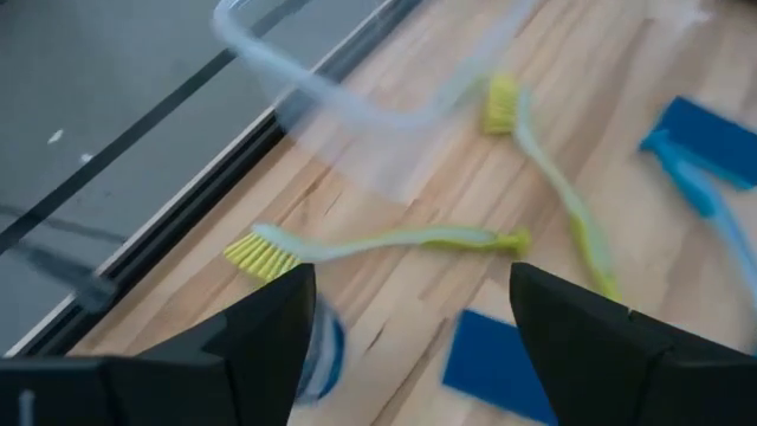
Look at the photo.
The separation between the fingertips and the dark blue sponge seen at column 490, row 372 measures twenty-three centimetres.
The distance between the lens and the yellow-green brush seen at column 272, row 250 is thirty-two centimetres.
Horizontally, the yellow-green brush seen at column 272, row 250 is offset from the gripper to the left.
